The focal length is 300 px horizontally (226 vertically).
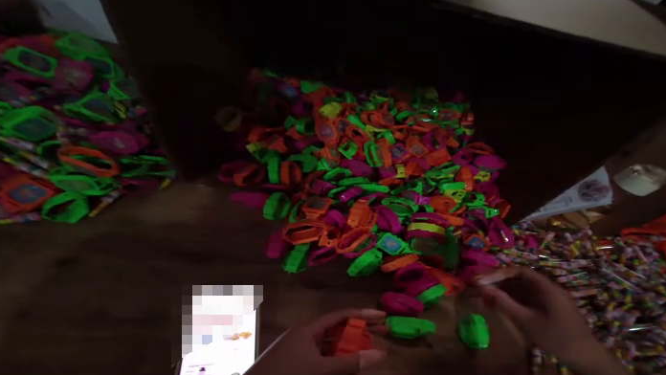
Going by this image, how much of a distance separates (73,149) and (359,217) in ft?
1.137

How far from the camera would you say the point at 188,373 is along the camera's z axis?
0.261 m

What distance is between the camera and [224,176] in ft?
1.689

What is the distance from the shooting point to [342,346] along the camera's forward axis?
225mm

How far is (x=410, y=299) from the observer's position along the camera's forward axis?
0.348 m

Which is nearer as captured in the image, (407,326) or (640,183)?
(407,326)

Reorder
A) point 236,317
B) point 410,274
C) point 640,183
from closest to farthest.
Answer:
point 236,317, point 410,274, point 640,183

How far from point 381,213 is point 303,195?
12.8cm

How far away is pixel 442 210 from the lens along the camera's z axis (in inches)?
19.90

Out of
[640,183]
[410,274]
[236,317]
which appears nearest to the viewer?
[236,317]

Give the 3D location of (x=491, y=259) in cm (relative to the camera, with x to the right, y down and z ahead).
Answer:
(25.9, 15.1, 44.5)

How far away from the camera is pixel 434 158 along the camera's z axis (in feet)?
1.868

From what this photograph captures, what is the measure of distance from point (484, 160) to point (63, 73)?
667mm

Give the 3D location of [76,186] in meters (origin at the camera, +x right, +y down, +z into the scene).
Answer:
(-0.305, 0.005, 0.408)

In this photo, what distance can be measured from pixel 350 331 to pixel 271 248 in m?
0.203

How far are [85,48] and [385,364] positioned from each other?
71.1 cm

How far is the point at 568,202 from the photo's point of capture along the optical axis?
518mm

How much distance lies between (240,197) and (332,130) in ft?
0.739

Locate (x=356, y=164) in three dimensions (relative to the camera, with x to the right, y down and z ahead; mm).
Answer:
(47, -54, 600)

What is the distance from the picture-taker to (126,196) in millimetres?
477

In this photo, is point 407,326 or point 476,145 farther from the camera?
point 476,145

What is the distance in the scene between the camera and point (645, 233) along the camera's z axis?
0.501 m
